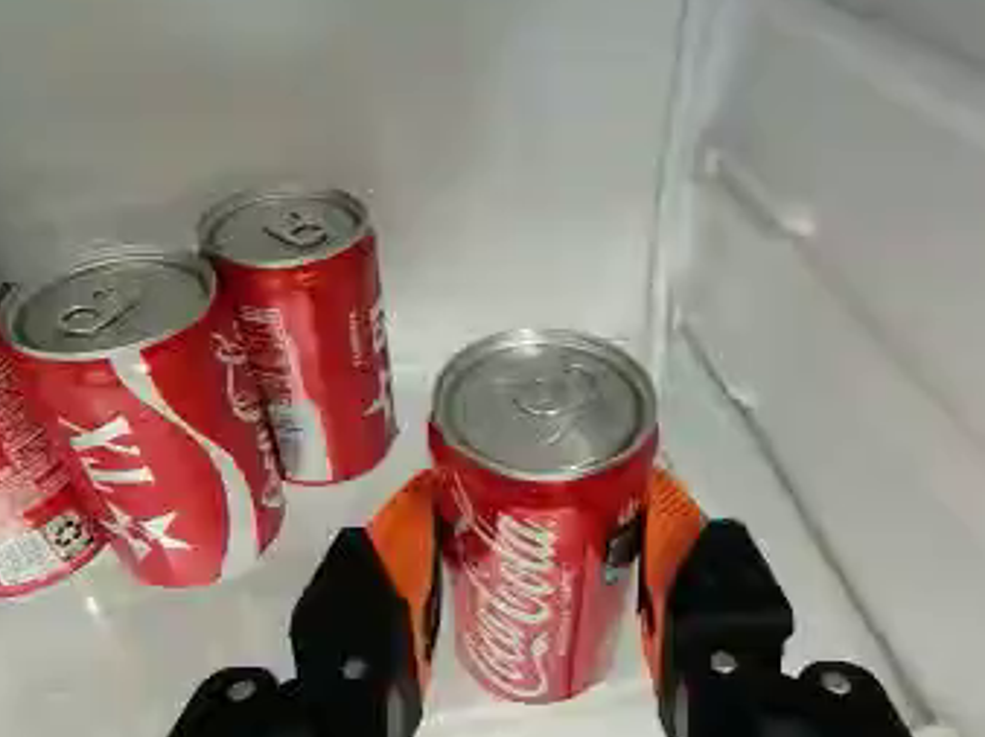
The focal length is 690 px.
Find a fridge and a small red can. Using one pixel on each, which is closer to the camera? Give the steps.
Fridge: at (957, 97), depth ~ 18.2 cm
Small red can: at (289, 249), depth ~ 22.0 cm
Compare the depths: 18.2 < 22.0
Closer: fridge
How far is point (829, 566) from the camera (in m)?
0.261
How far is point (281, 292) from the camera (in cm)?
21.9
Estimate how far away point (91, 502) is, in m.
0.210
